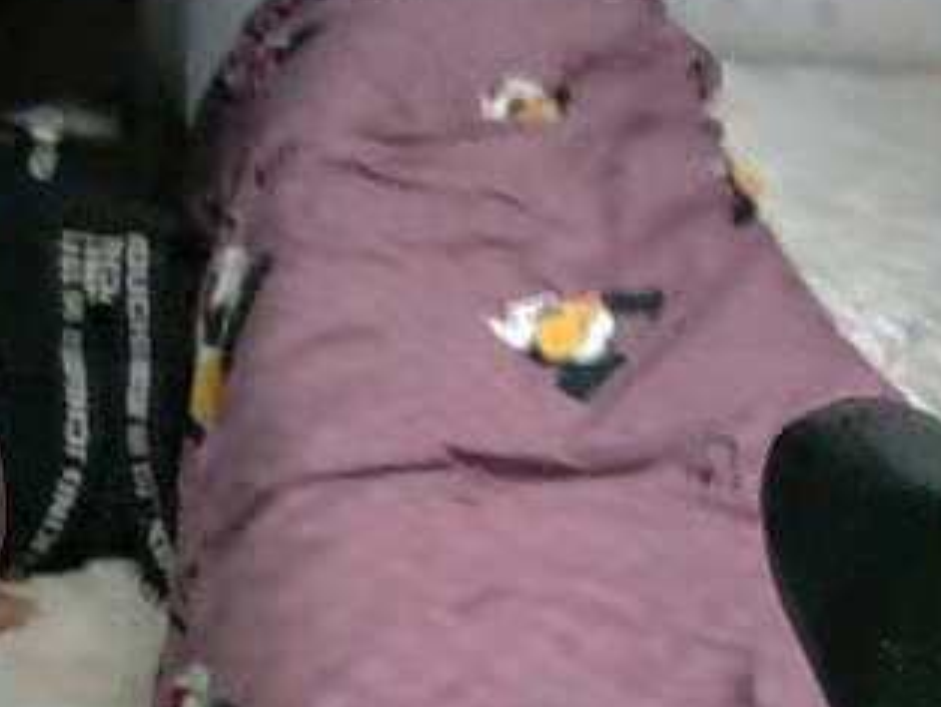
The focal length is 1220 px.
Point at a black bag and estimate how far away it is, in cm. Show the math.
Position in the image: (73, 334)
Opposite edges: (56, 132), (84, 563)
Size in the image = √((84 − 56)² + (563 − 132)²) = 432 px
Actual size ≈ 43.0 cm
Depth = focal length × actual size / size in the image = 1220 × 43.0 / 432 = 121.4 cm
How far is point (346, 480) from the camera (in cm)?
70.8
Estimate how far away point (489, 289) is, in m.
0.903
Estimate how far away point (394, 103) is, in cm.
116.4
